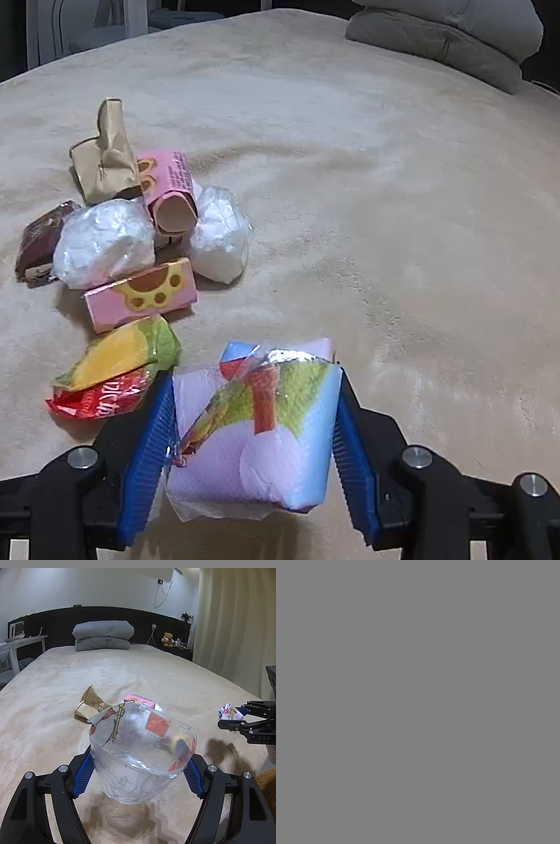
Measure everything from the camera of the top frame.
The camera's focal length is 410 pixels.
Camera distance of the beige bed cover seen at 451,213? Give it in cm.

Depth: 34.5 centimetres.

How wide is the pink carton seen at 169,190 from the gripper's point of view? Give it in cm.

2.9 centimetres wide.

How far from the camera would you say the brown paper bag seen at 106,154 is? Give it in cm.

The camera is 29.4 centimetres from the brown paper bag seen at 106,154.

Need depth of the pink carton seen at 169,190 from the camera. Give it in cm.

Somewhere near 23.1 centimetres.

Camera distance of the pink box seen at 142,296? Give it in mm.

Its depth is about 211 millimetres.

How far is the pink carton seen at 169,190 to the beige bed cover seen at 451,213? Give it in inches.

They're about 10.4 inches apart.

